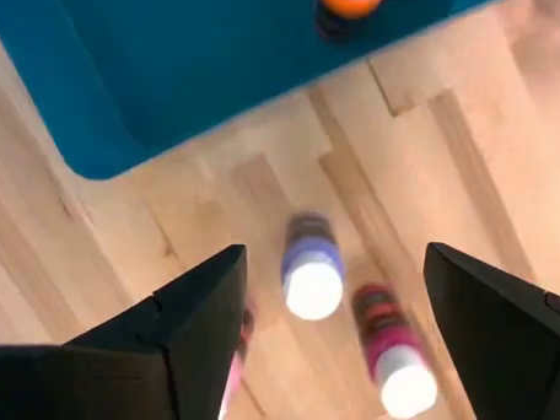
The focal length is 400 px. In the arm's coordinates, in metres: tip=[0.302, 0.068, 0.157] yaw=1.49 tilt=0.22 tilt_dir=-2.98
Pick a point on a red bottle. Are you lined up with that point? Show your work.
Red bottle: pixel (392, 351)
Going straight down, the gripper lands at: (335, 188)
Error right in the picture ≈ 0.029 m
Error up in the picture ≈ -0.075 m
Picture right, in the arm's axes = (cos(yaw), sin(yaw)) = (cos(1.49), sin(1.49)) = (0.081, 0.997)
Picture up, in the arm's axes = (-sin(yaw), cos(yaw)) = (-0.997, 0.081)
Move = error right × picture right + error up × picture up = 0.029 × (0.081, 0.997) + (-0.075) × (-0.997, 0.081) = (0.077, 0.023) m
Target = tip + move = (0.302, 0.068) + (0.077, 0.023) = (0.379, 0.091) m
Length of the move = √(0.077² + 0.023²) = 0.080 m
Lined up (within 0.02 m)? 0.080 ≥ 0.02, so no
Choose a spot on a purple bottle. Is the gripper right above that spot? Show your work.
Purple bottle: pixel (312, 273)
Going straight down, the gripper lands at: (335, 188)
Error right in the picture ≈ -0.012 m
Error up in the picture ≈ -0.026 m
Picture right, in the arm's axes = (cos(yaw), sin(yaw)) = (cos(1.49), sin(1.49)) = (0.081, 0.997)
Picture up, in the arm's axes = (-sin(yaw), cos(yaw)) = (-0.997, 0.081)
Move = error right × picture right + error up × picture up = -0.012 × (0.081, 0.997) + (-0.026) × (-0.997, 0.081) = (0.025, -0.014) m
Target = tip + move = (0.302, 0.068) + (0.025, -0.014) = (0.327, 0.054) m
Length of the move = √(0.025² + (-0.014)²) = 0.029 m
Lined up (within 0.02 m)? 0.029 ≥ 0.02, so no
